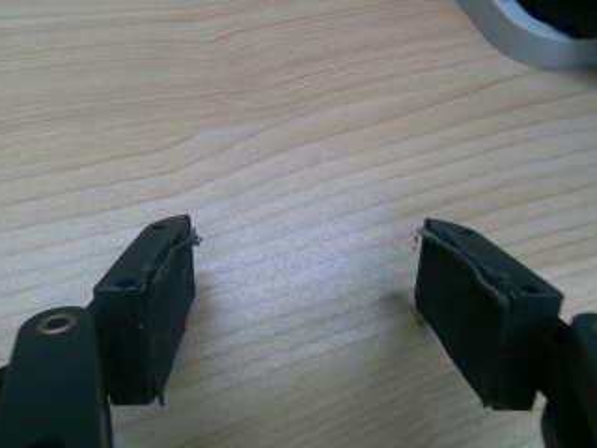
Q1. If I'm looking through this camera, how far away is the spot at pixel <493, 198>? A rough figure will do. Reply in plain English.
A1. Its depth is about 7 inches.

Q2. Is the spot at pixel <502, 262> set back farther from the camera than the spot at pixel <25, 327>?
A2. Yes

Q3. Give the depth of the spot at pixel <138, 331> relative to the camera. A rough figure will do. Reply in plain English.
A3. Depth: 3 inches.

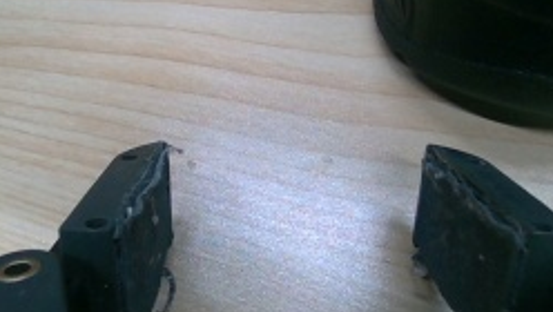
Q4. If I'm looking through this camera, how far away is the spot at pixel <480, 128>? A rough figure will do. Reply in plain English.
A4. Its depth is about 5 inches.

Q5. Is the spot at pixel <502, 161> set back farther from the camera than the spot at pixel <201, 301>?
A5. Yes

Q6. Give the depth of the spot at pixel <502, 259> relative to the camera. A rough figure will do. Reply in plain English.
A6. Depth: 3 inches.

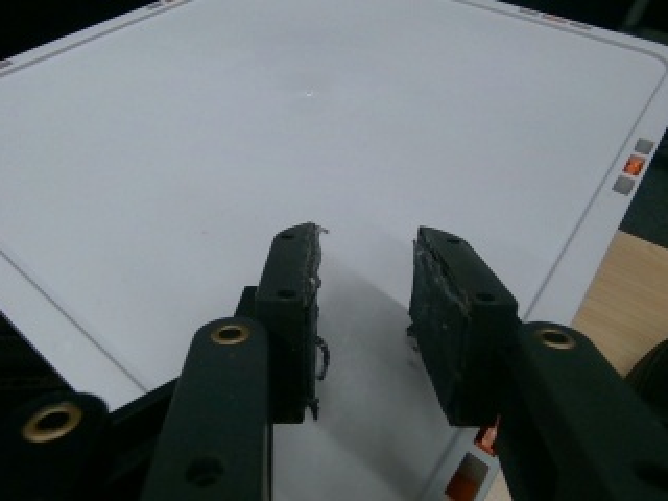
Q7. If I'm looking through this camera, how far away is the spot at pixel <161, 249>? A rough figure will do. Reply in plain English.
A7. Its depth is about 7 inches.

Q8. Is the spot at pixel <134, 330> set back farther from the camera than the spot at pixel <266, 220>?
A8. No

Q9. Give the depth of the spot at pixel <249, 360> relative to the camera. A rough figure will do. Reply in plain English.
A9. Depth: 3 inches.

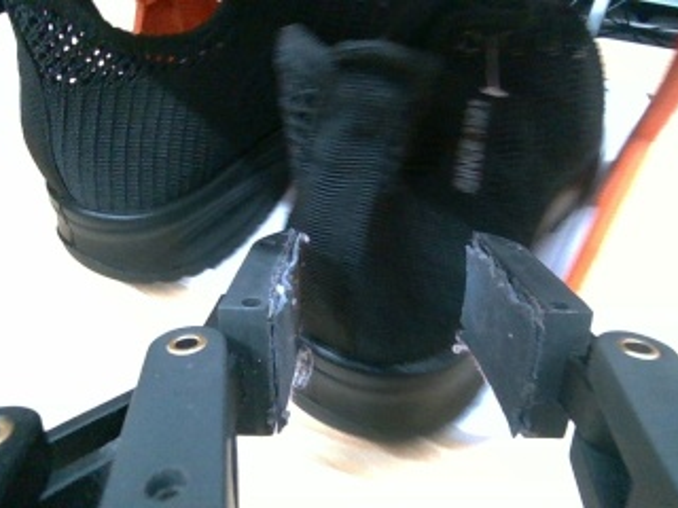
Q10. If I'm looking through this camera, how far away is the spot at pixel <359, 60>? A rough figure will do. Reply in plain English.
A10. Its depth is about 4 inches.

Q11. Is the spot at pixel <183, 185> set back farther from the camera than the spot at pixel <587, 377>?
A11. Yes

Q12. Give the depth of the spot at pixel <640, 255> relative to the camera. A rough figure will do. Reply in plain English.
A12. Depth: 9 inches.

